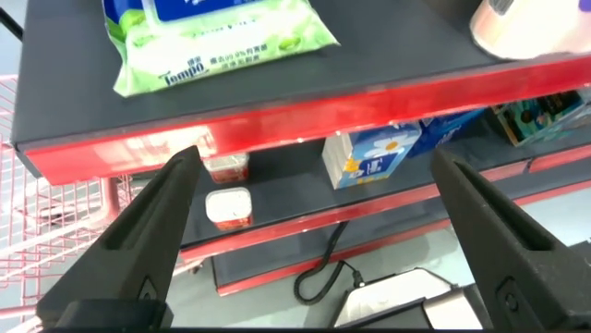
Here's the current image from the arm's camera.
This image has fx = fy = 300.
Q1. Tell me by how much pixel (379,95) is farther from the camera than the wipes seen at (222,42). Round it. Say it as you would aloud.
A1. Four centimetres.

Q2. Find which of pixel (445,131) and the blue-and-white carton seen at (370,158) lies farther from the camera.
A2. Pixel (445,131).

Q3. Can you tell me which is farther away, the small white-lidded jar seen at (227,205) or pixel (533,67)?
A3. The small white-lidded jar seen at (227,205).

